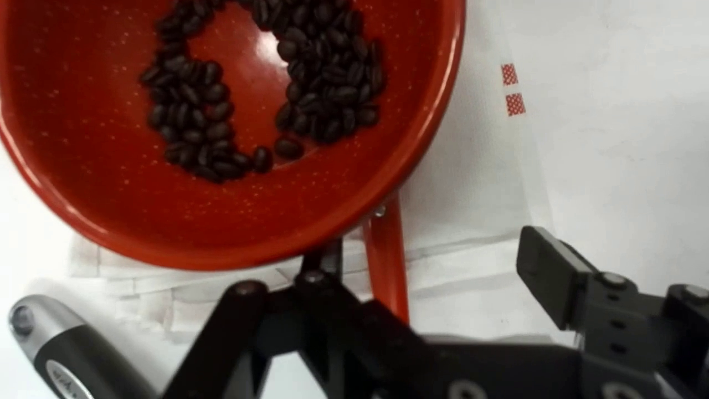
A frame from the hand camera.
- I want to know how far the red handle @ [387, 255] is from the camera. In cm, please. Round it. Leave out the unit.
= 18
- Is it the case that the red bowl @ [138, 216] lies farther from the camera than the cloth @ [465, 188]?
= no
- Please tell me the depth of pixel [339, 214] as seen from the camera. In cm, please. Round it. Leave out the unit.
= 13
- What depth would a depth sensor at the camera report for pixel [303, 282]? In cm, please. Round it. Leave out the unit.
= 12
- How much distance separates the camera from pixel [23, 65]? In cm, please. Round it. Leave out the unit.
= 15
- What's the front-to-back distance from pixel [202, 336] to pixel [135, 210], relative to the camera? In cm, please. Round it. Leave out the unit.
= 6
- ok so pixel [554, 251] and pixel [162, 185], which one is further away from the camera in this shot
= pixel [162, 185]
